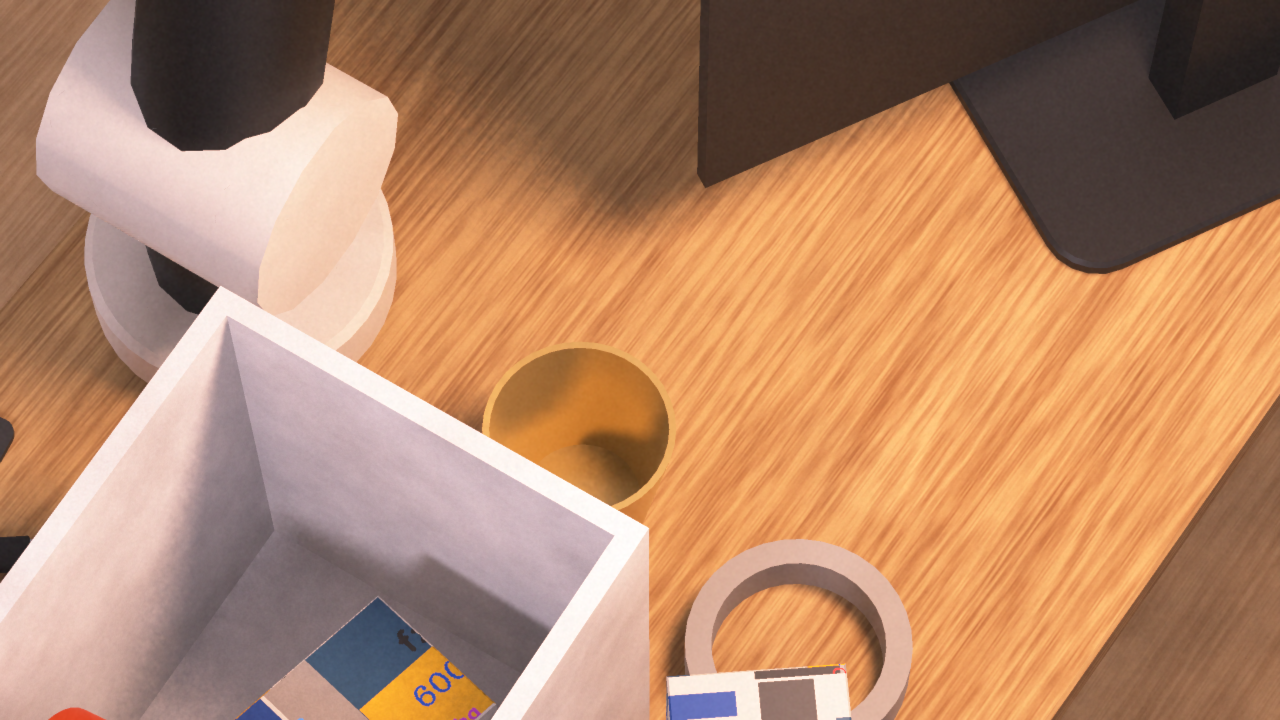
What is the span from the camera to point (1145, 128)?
72.58 inches

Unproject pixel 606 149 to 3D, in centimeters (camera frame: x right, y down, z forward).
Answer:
(-1.6, -9.8, 185.1)

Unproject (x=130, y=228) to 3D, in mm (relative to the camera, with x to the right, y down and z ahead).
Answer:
(-218, -56, 1692)

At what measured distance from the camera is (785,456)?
1783mm

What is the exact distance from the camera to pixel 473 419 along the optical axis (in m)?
1.792

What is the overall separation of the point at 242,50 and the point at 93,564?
0.713 feet

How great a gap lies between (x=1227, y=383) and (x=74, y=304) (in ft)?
1.732

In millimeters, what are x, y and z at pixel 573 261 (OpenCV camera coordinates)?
(-31, -45, 1826)

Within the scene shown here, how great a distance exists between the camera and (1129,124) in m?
1.845

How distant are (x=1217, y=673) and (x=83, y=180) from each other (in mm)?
1251

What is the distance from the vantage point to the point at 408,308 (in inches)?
71.49

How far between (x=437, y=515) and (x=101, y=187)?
20.8 centimetres

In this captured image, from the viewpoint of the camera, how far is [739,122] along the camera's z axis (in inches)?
67.01

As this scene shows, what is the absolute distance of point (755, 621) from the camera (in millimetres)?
1749

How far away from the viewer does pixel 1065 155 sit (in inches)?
72.35

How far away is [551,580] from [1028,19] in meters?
0.344

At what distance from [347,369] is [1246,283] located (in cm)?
47.4

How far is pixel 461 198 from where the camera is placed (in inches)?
72.45

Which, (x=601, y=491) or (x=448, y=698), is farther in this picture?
(x=601, y=491)

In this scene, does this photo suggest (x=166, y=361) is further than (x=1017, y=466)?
No
